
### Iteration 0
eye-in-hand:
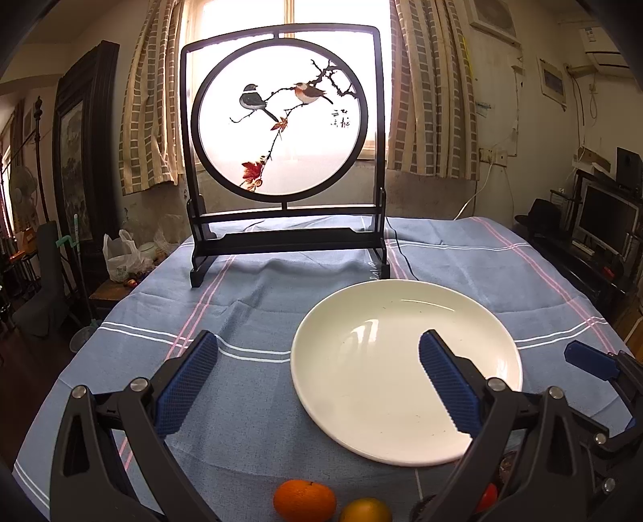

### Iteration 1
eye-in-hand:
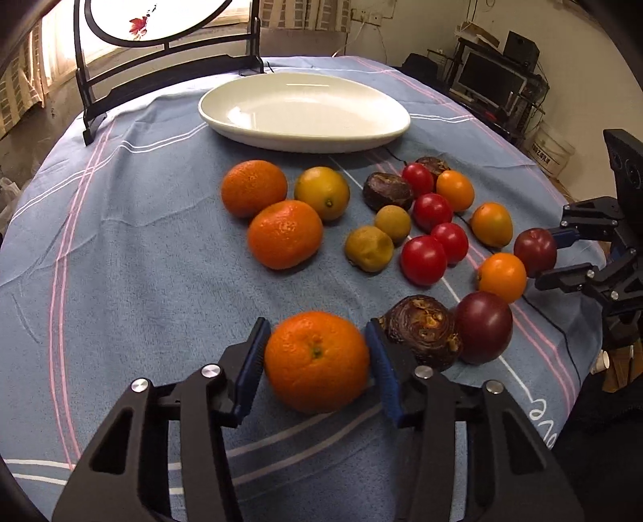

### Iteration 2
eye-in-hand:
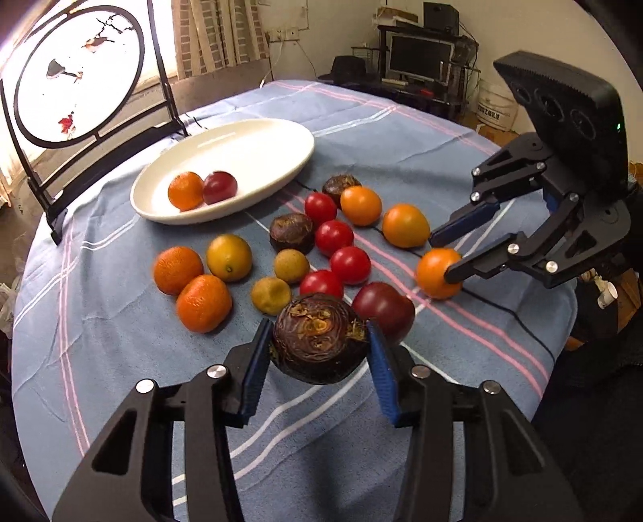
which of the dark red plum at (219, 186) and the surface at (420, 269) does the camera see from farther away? Between the dark red plum at (219, 186) and the surface at (420, 269), the object deeper in the scene is the dark red plum at (219, 186).
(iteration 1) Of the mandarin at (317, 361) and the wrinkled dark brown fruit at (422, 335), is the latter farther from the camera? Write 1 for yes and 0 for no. 1
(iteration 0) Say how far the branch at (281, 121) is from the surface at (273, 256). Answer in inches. The direct distance between the branch at (281, 121) and the surface at (273, 256) works out to 10.1 in.
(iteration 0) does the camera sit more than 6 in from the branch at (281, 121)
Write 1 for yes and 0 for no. 1
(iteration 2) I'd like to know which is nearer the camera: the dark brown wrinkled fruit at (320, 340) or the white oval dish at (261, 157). Of the dark brown wrinkled fruit at (320, 340) and the white oval dish at (261, 157), the one in front from the camera's view is the dark brown wrinkled fruit.
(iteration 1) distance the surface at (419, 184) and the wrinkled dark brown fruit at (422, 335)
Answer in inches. The distance separating the surface at (419, 184) and the wrinkled dark brown fruit at (422, 335) is roughly 5.3 in.
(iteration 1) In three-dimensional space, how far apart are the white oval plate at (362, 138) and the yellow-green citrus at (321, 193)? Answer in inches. distance from the white oval plate at (362, 138) to the yellow-green citrus at (321, 193) is roughly 3.1 in
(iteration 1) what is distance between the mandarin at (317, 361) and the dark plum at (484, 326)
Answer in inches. The actual distance between the mandarin at (317, 361) and the dark plum at (484, 326) is close to 3.4 in.
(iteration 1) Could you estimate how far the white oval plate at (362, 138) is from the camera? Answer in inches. The image puts the white oval plate at (362, 138) at a depth of 7.3 in.
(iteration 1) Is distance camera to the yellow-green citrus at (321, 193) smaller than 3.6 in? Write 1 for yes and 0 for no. 0
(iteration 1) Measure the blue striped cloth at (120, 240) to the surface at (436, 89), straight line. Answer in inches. distance from the blue striped cloth at (120, 240) to the surface at (436, 89) is roughly 54.1 in
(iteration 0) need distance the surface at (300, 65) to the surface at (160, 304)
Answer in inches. The vector from the surface at (300, 65) to the surface at (160, 304) has a length of 18.0 in.
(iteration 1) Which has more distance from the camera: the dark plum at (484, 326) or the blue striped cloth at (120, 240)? Between the blue striped cloth at (120, 240) and the dark plum at (484, 326), the greater distance from the camera belongs to the blue striped cloth.
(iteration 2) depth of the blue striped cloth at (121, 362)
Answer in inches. The estimated depth of the blue striped cloth at (121, 362) from the camera is 5.6 in.
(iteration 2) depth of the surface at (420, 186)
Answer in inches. The image puts the surface at (420, 186) at a depth of 10.3 in.
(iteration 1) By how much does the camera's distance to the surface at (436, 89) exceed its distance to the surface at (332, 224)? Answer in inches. The range offset of the surface at (436, 89) beyond the surface at (332, 224) is 29.0 in.
